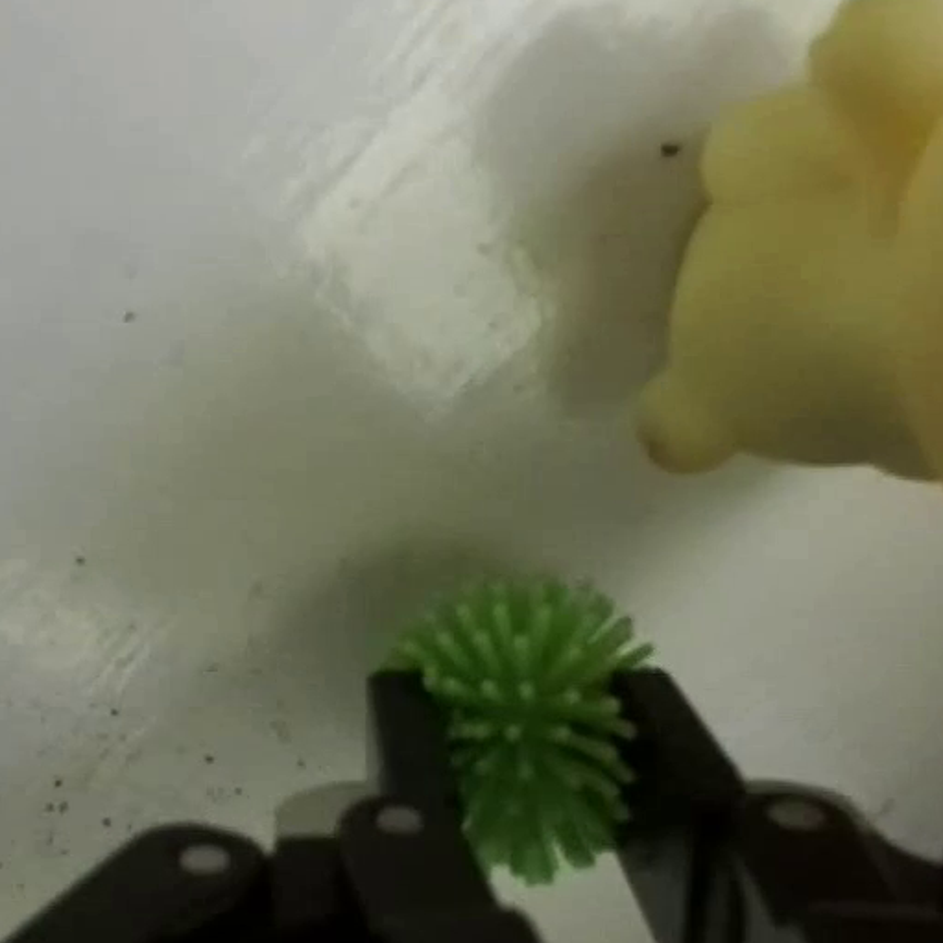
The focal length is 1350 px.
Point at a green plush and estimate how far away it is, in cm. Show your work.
Location: (534, 775)
Opposite edges: (484, 582), (609, 851)
Size in the image = √((609 - 484)² + (851 - 582)²) = 297 px
Actual size ≈ 3.6 cm
Depth = focal length × actual size / size in the image = 1350 × 3.6 / 297 = 16.4 cm
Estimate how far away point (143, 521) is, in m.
0.182
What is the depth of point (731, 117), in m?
0.162
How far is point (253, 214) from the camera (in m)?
0.169
